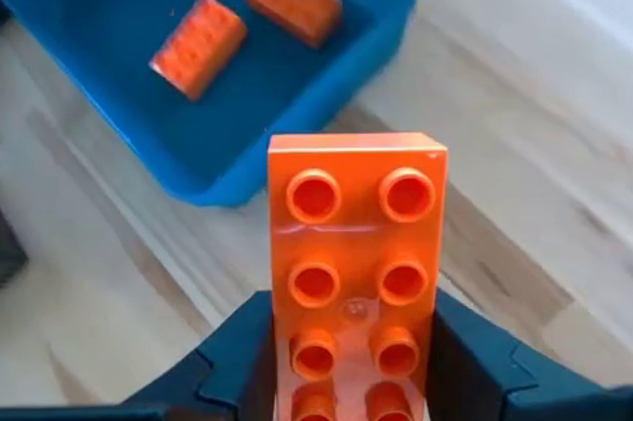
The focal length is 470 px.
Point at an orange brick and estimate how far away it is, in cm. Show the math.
Position in the image: (194, 55)
Edges: (171, 84), (229, 9)
Size in pixels = √((229 − 171)² + (84 − 9)²) = 95 px
Real size ≈ 6.5 cm
Distance from the camera = focal length × real size / size in pixels = 470 × 6.5 / 95 = 32.2 cm
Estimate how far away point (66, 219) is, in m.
0.346
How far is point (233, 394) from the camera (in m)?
0.062
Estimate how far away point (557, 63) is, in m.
0.290
